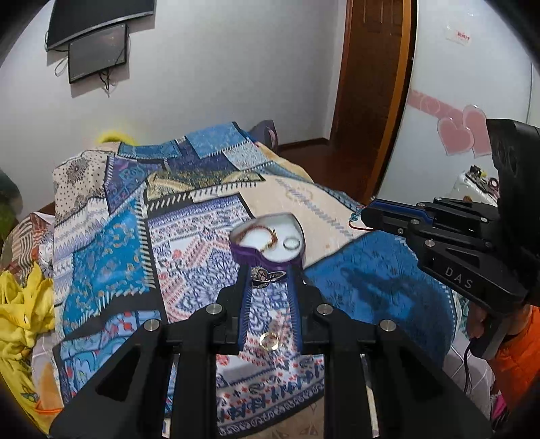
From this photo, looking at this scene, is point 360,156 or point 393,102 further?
point 360,156

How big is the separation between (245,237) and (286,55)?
1.730 m

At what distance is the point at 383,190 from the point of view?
119.3 cm

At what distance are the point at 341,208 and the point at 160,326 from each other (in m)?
0.349

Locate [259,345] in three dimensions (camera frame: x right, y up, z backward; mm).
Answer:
(-11, -126, -178)

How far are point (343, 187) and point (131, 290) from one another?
64.79 inches

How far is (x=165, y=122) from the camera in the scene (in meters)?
1.173

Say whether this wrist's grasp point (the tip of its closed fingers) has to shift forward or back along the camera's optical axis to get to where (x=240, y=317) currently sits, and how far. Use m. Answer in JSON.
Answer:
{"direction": "back", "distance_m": 0.053}

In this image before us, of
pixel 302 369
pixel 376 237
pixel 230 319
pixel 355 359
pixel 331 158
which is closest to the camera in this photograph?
pixel 355 359

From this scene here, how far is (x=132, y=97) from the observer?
0.920 m

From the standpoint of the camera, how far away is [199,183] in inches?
14.52

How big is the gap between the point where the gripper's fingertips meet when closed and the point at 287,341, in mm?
105

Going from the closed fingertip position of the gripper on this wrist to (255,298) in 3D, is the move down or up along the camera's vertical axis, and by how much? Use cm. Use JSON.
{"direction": "down", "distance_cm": 5.7}

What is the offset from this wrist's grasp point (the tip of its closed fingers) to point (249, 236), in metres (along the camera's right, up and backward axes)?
(-0.028, 0.010, -0.154)

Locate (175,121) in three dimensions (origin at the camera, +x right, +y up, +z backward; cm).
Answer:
(-65.1, 66.5, -121.1)

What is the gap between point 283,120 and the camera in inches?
68.74

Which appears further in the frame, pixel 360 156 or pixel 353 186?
pixel 360 156

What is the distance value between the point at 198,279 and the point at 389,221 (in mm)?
217

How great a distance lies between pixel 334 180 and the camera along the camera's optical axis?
5.544ft

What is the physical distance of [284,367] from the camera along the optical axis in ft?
0.520

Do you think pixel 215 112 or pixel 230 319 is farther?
pixel 215 112

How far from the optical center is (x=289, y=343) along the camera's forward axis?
181 mm

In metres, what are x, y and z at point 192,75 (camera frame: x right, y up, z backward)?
(-0.516, 0.945, -1.075)

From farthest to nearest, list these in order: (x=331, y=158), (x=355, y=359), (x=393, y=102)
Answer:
(x=331, y=158) > (x=393, y=102) > (x=355, y=359)

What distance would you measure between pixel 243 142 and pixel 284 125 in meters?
1.230

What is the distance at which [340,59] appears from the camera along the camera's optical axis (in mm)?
1538

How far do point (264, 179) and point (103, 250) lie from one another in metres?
0.332
